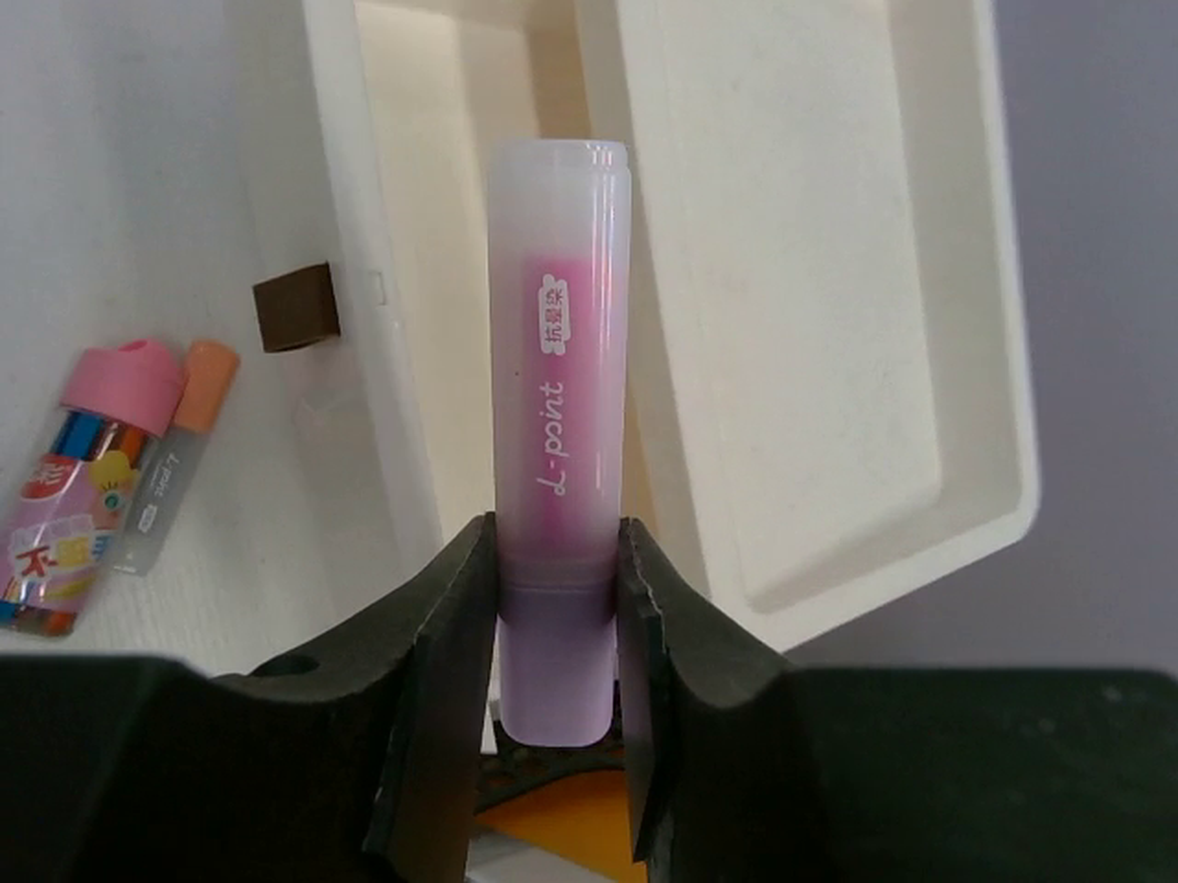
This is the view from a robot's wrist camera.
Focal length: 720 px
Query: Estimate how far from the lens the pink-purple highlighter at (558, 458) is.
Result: 5.1 inches
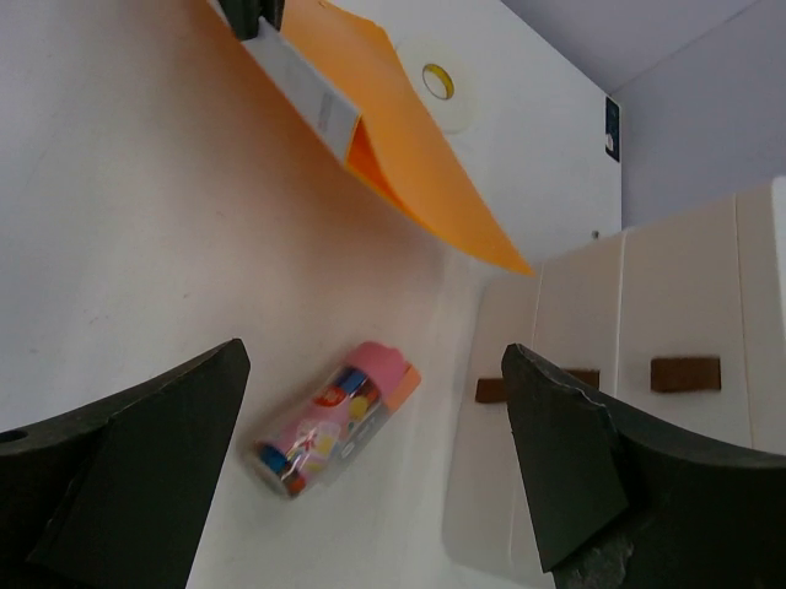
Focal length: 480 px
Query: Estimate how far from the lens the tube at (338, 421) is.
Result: 12.6 inches
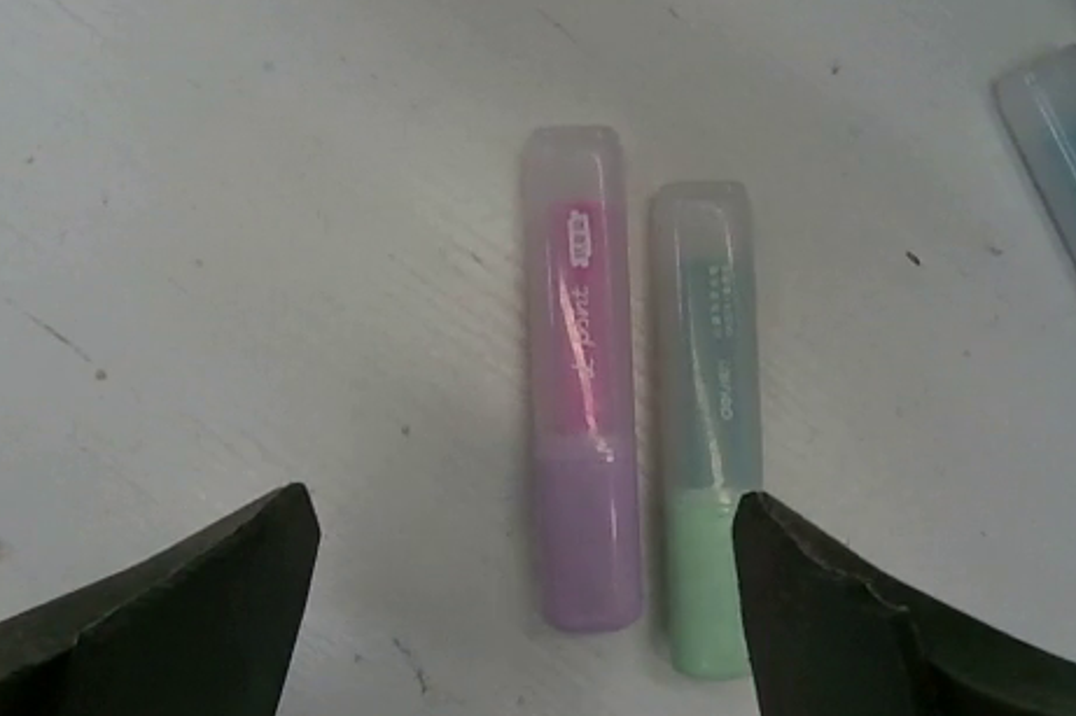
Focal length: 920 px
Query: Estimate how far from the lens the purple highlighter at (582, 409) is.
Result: 8.4 inches
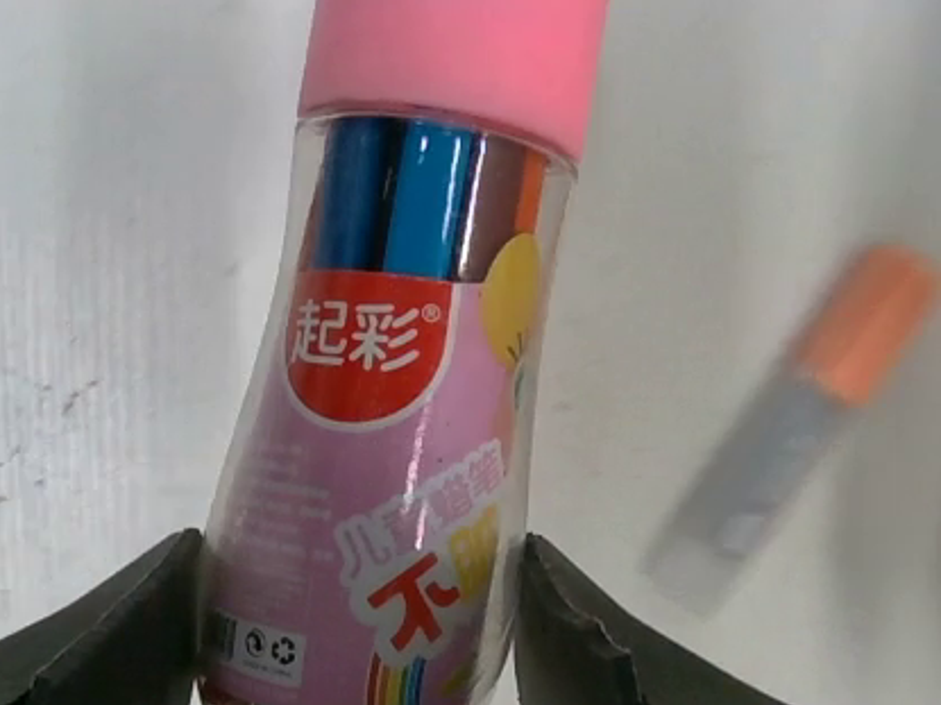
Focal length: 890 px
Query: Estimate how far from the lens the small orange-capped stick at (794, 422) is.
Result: 10.7 inches
